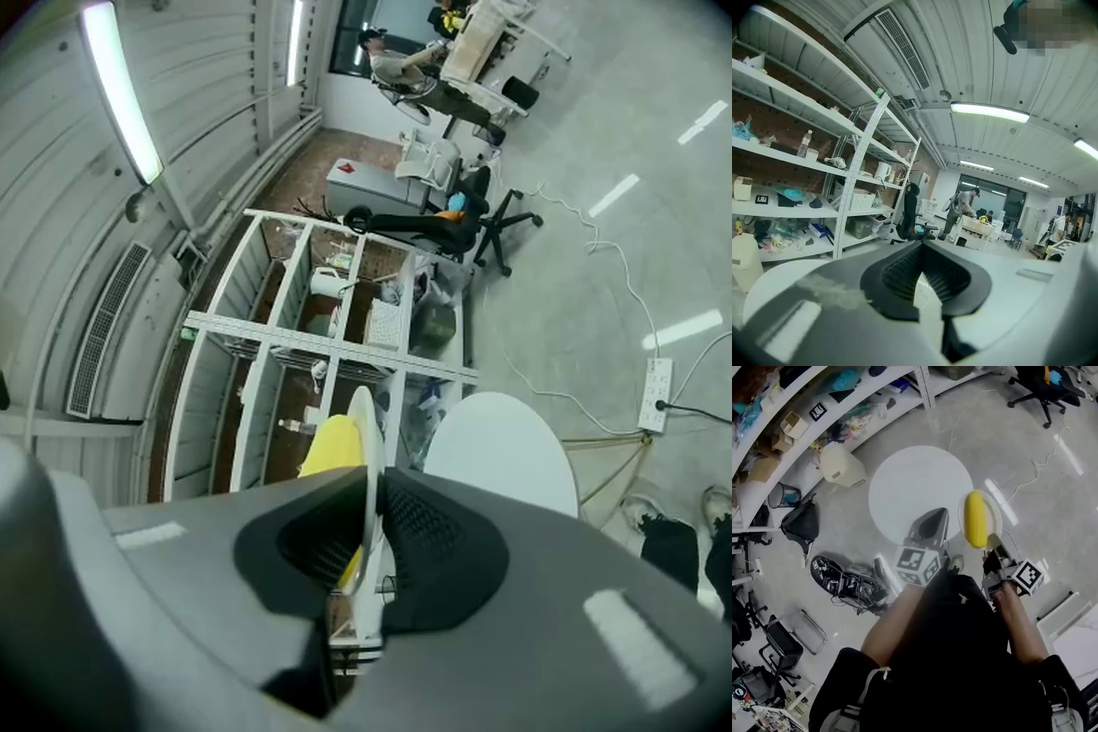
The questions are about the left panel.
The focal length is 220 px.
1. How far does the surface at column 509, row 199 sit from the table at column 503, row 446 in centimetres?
167.7
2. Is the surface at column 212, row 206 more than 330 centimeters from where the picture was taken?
Nope.
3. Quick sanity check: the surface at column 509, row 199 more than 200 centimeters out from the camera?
Nope.
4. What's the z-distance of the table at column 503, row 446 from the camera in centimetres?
36.3
